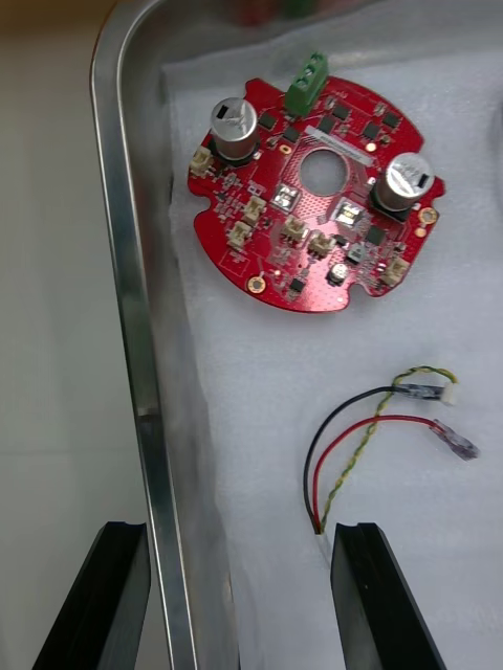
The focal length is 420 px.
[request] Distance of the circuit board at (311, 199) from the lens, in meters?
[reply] 0.155
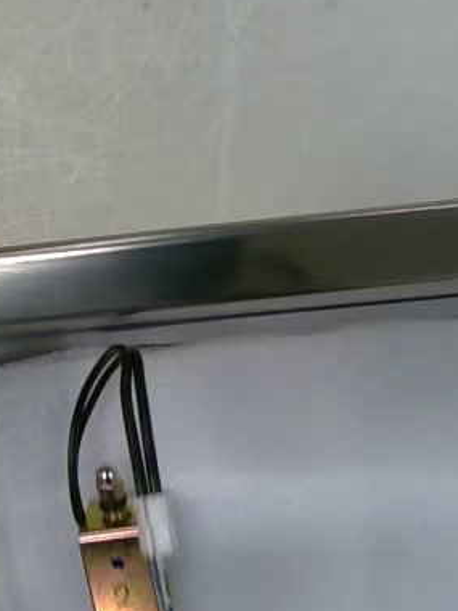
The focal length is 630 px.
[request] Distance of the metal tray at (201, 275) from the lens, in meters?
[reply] 0.098
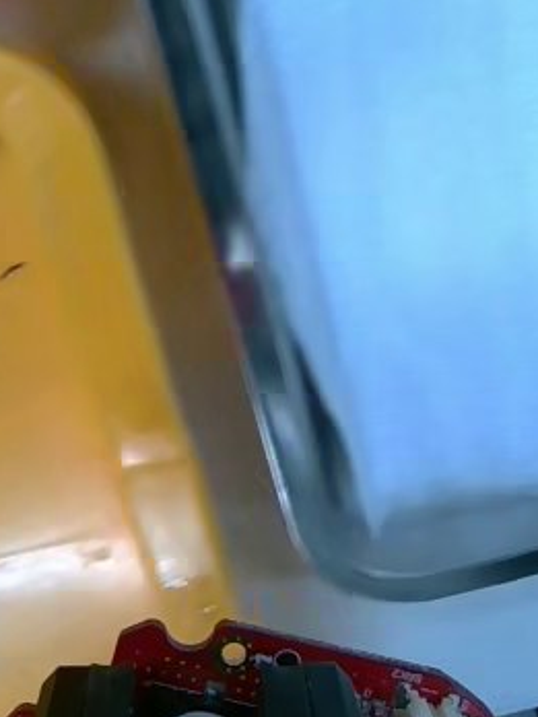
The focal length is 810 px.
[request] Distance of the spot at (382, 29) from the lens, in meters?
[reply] 0.200
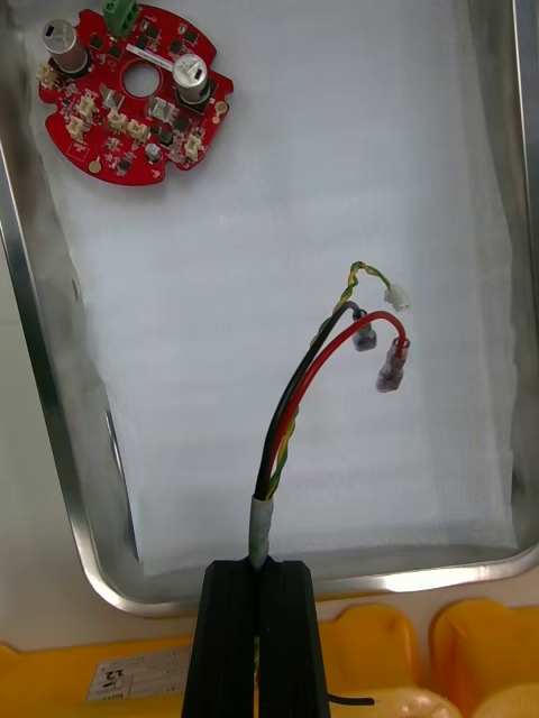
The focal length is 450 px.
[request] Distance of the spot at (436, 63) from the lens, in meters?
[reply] 0.218
